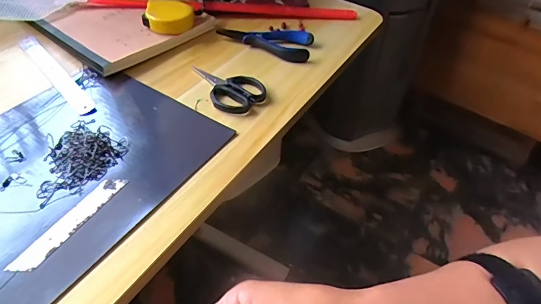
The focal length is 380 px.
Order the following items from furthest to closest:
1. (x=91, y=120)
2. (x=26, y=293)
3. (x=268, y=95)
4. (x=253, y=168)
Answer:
(x=253, y=168), (x=268, y=95), (x=91, y=120), (x=26, y=293)

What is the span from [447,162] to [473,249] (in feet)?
1.26

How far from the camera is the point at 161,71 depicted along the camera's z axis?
44.5 centimetres

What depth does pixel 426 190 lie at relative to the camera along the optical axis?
141.4cm

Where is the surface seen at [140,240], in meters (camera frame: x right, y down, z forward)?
(-0.100, 0.068, 0.290)

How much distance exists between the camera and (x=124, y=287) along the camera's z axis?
257mm

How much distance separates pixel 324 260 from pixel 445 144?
2.565 feet

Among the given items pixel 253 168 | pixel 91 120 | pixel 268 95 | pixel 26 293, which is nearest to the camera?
pixel 26 293

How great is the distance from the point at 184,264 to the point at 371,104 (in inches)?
36.00

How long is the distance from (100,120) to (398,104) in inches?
51.70

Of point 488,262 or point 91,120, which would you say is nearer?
point 488,262

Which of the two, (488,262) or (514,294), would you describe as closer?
(514,294)

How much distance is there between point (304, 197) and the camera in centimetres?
135.9

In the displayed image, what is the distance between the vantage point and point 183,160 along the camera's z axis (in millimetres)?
349

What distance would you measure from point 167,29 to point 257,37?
11.3cm

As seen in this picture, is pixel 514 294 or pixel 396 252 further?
pixel 396 252

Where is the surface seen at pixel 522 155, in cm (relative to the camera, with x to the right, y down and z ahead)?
(100.2, 1.5, 149.2)

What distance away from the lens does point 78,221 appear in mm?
296

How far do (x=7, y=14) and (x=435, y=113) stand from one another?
1434mm

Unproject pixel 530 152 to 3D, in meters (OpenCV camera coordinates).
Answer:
(1.024, 0.003, 1.479)

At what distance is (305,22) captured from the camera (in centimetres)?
53.8

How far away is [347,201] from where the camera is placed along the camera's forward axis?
1364 millimetres

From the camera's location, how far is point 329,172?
4.750 ft
